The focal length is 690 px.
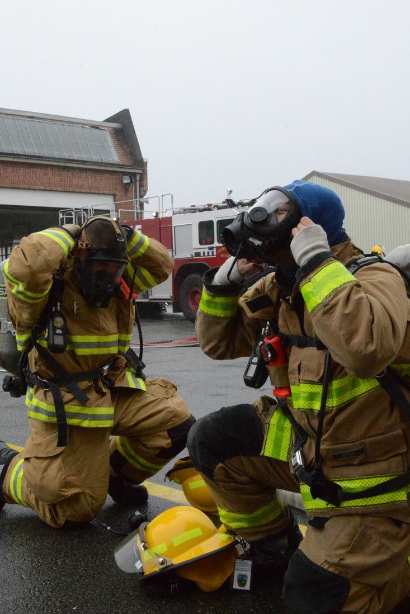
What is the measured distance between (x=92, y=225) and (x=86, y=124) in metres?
23.9

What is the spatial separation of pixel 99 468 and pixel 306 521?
1005 millimetres

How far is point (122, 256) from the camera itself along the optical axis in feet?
10.7

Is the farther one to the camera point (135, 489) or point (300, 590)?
point (135, 489)

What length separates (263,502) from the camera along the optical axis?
270cm

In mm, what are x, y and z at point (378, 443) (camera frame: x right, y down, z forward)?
(556, 436, 2235)

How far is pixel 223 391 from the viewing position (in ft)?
21.7

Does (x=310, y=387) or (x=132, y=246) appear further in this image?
(x=132, y=246)

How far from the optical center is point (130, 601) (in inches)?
101

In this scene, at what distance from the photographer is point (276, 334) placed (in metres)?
2.59

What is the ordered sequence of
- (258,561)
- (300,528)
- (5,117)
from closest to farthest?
1. (258,561)
2. (300,528)
3. (5,117)

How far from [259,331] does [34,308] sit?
1.04 meters

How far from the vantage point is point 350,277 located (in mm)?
2097

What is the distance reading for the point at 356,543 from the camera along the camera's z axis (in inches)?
87.4

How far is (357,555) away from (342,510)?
141 mm

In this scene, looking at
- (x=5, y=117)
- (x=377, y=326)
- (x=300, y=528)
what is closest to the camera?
(x=377, y=326)

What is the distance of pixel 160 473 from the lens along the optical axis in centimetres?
415

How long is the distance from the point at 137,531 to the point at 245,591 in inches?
18.2

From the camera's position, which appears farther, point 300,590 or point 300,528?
point 300,528

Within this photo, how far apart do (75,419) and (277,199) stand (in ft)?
4.95

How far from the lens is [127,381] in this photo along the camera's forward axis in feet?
11.2

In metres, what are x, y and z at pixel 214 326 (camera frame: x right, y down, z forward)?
(0.04, 0.08, 2.77)

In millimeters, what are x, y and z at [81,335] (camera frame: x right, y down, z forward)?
(-592, 134, 3294)
